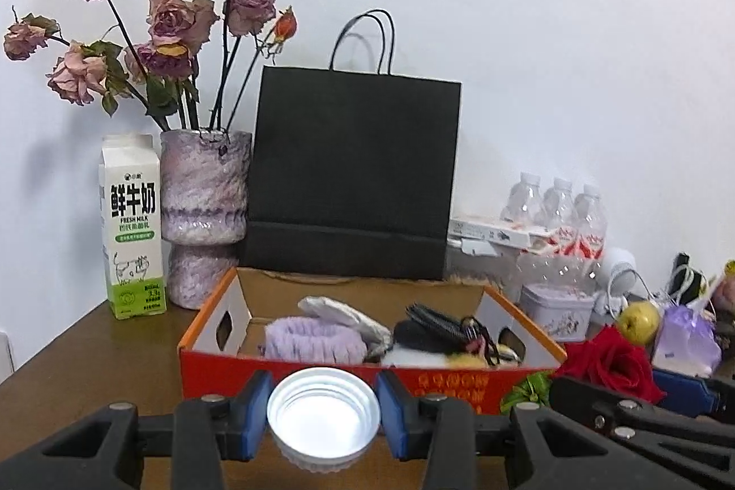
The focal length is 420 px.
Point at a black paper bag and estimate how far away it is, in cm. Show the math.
Location: (353, 176)
Edge pixels: (340, 276), (361, 72)
Apparent size = sqrt((361 - 340)^2 + (276 - 72)^2) = 205 px
True size: about 26.0 cm
Depth = focal length * true size / apparent size = 420 * 26.0 / 205 = 53.3 cm
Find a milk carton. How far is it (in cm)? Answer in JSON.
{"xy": [131, 238], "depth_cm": 48.7}
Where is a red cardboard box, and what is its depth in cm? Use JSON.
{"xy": [225, 374], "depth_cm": 30.1}
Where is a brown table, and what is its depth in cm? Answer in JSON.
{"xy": [60, 380], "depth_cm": 35.0}
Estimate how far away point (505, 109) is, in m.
0.582
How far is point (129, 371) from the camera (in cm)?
38.8
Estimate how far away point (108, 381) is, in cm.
36.4
